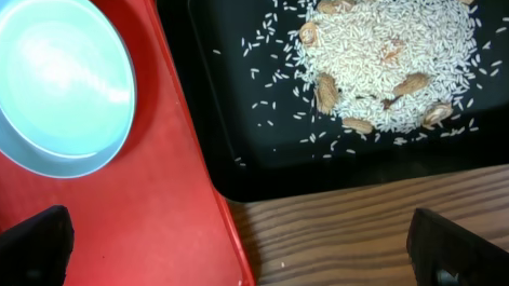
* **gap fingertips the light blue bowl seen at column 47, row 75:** 30.6 centimetres
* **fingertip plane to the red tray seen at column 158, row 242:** 18.8 centimetres
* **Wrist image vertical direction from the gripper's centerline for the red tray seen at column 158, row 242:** down
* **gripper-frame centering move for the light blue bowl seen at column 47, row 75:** left 18.6 centimetres; down 5.0 centimetres
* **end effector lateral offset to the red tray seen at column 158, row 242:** left 8.4 centimetres
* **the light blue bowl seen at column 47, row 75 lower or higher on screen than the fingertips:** higher
